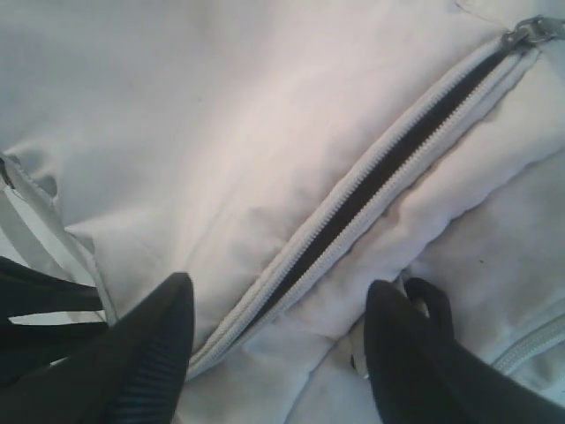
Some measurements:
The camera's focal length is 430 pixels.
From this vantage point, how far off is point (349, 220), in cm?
~15.7 centimetres
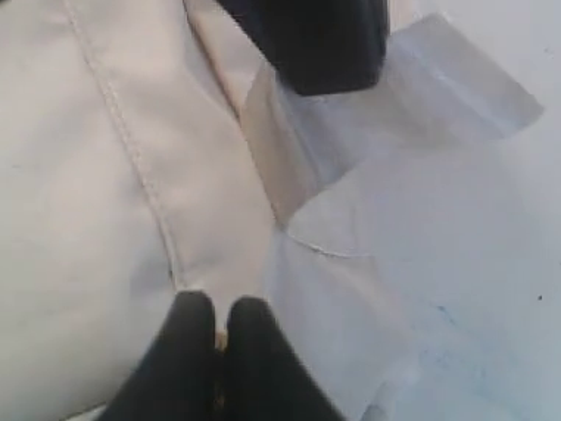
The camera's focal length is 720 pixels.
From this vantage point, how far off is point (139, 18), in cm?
~22.2 centimetres
